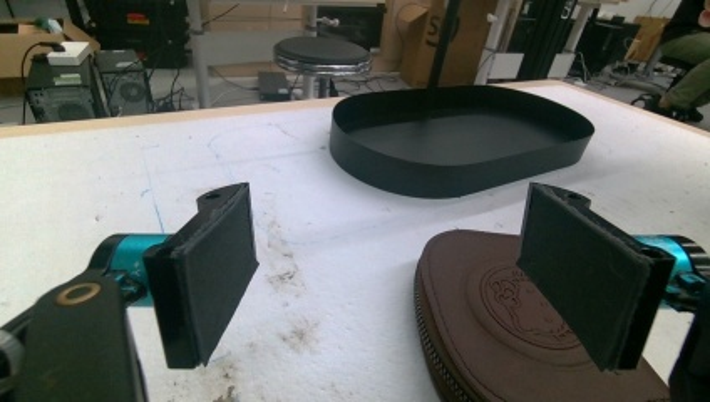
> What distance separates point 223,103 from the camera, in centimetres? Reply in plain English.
Point 223,103 sits about 200.7 centimeters away.
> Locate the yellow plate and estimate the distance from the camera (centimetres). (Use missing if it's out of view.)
missing
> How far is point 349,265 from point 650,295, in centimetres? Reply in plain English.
The distance is about 16.0 centimeters.
